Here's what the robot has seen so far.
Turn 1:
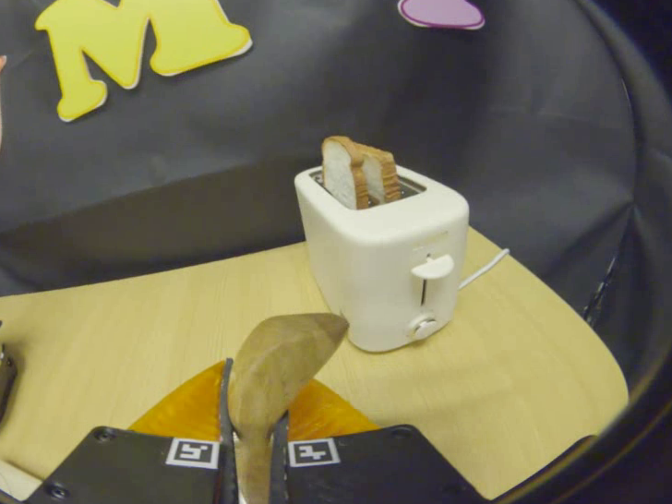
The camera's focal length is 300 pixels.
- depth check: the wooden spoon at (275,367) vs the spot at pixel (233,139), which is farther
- the spot at pixel (233,139)
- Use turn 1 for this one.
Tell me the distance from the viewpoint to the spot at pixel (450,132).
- 46.2 cm
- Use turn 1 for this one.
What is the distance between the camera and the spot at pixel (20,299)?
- 41.5 cm
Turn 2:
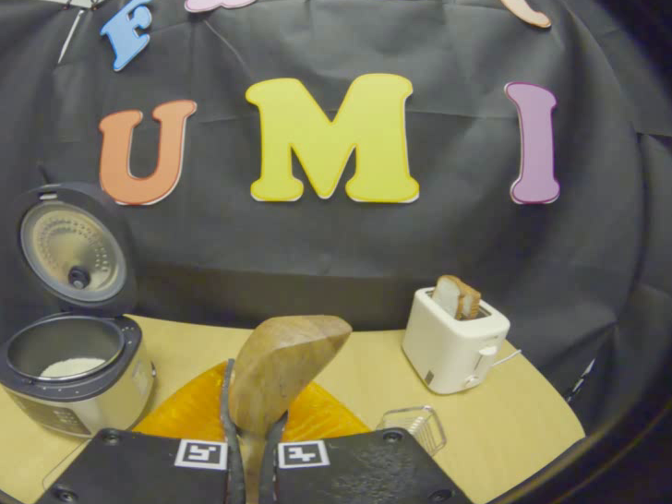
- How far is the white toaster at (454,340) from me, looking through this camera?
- 46.0 cm
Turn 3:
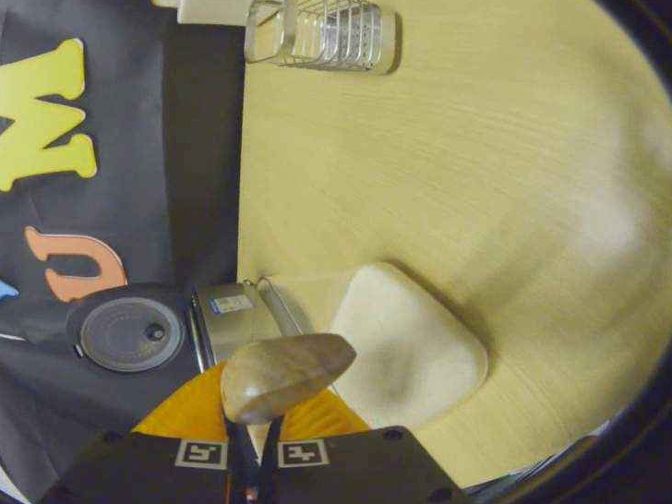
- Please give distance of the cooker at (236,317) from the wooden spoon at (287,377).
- 37.4 cm
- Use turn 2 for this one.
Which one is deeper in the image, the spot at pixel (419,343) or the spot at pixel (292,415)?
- the spot at pixel (419,343)
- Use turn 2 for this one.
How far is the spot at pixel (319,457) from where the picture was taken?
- 6.8 cm
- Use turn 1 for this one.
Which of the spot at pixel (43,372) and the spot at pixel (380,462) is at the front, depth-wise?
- the spot at pixel (380,462)
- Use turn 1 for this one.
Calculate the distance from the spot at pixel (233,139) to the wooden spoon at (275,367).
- 40.1 cm
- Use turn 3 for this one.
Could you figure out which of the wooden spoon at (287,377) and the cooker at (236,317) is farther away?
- the cooker
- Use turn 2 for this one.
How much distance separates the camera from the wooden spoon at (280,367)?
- 8.7 cm
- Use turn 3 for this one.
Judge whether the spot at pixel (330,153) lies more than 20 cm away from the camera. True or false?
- true
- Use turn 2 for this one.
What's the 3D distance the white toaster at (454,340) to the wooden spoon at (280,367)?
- 44.9 cm
